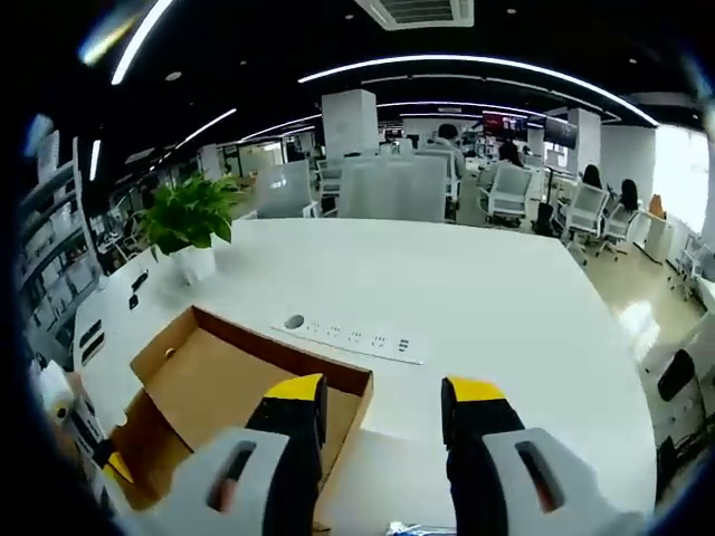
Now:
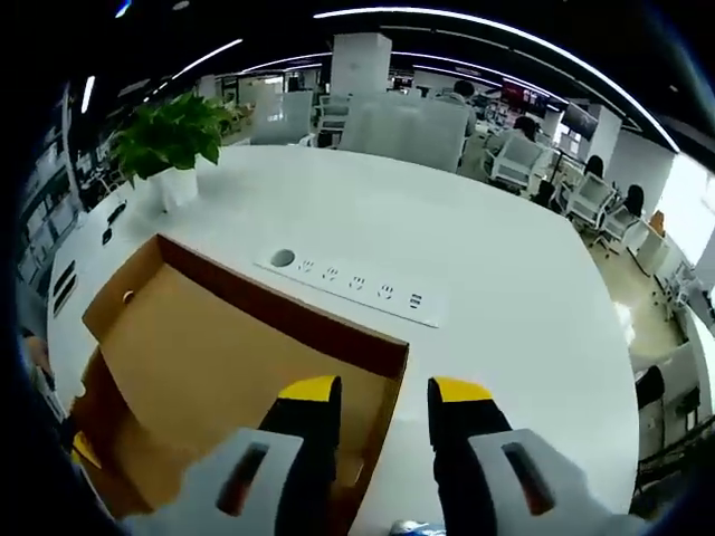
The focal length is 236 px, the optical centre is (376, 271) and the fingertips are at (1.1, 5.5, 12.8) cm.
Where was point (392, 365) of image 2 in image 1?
[360, 388]
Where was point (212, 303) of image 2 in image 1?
[238, 355]
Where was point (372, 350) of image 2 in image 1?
[351, 376]
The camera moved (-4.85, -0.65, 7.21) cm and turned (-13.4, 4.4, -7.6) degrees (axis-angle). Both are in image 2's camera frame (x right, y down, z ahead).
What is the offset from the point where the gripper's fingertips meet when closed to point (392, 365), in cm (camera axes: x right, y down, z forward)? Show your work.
Same point in image 1: (360, 388)
Lens distortion: small
Without the rotation = (360, 388) rotated by (13.4, -4.4, 7.6) degrees = (333, 322)
Parallax in x = 333 - 392 = -59 px
Pixels from centre = 333 - 376 = -43 px
Depth = (focal length * move right - pixels from centre * move ahead) / parallax = (236 * (-4.85) - (-43) * 7.21) / (-59) = (-1144.6 - (-310.03)) / (-59) = -834.57 / (-59) = 14.1 cm
Right of the camera ≈ 1.0 cm
Down from the camera ≈ 6.0 cm
From the fingertips = (right, down, depth) - fingertips = (1.0, 6.0, 14.1) - (1.1, 5.5, 12.8) = (-0.1, 0.5, 1.3) cm
Would closing now pinch that exact spot? maybe
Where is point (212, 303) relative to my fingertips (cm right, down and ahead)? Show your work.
Same point in image 1: (238, 355)
Lens distortion: too large to triangulate
Depth ≈ 17.8 cm
Right of the camera ≈ -15.1 cm
Down from the camera ≈ 2.9 cm
From the fingertips = (right, down, depth) - fingertips = (-15.1, 2.9, 17.8) - (1.1, 5.5, 12.8) = (-16.2, -2.6, 5.0) cm
Would closing now pinch that exact spot? no
